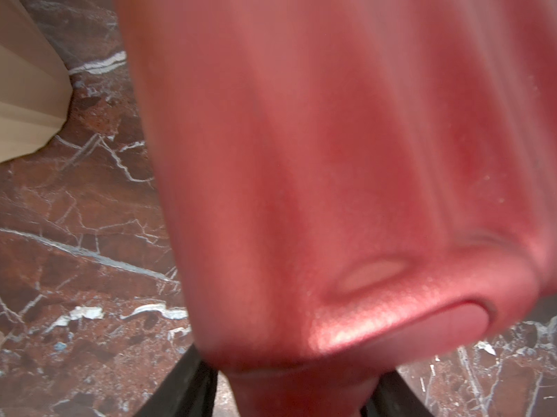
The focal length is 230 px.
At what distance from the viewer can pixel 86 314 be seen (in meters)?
0.259

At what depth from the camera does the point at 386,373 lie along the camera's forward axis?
0.068 metres

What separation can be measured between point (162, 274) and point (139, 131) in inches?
6.56

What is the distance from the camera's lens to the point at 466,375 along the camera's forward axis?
29.4cm

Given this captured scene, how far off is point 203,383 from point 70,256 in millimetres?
277

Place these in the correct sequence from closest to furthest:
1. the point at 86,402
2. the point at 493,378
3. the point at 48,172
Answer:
the point at 86,402 < the point at 48,172 < the point at 493,378

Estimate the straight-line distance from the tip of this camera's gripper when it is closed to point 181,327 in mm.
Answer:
218

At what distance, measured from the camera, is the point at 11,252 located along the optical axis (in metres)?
0.260

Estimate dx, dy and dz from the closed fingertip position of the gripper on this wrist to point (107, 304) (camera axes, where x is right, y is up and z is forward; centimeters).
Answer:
(-19.0, -4.9, 16.7)

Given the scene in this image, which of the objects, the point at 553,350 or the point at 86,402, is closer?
the point at 86,402

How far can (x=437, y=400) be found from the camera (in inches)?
11.24

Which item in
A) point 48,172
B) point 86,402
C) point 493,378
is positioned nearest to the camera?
point 86,402

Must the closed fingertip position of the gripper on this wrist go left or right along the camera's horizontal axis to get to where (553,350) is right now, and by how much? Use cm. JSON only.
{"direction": "right", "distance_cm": 37.8}

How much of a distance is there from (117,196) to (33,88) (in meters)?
0.117

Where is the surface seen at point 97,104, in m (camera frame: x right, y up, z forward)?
(-0.223, 0.121, 0.294)

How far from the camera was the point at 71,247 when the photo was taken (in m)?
0.267

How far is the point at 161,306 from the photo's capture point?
268 mm

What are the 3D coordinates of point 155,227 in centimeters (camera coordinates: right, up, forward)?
(-14.4, -2.0, 28.0)

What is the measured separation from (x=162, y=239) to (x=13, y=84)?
18.1cm

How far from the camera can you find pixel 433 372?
0.952 ft

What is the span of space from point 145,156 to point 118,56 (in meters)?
0.131

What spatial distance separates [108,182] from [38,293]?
0.128m

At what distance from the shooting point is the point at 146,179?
28.6 centimetres

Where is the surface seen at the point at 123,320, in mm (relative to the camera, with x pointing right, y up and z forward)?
(-170, -115, 262)

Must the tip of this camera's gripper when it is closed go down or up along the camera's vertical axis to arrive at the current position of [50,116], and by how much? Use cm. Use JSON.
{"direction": "up", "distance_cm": 14.4}

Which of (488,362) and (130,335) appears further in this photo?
(488,362)

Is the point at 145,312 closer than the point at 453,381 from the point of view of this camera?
Yes
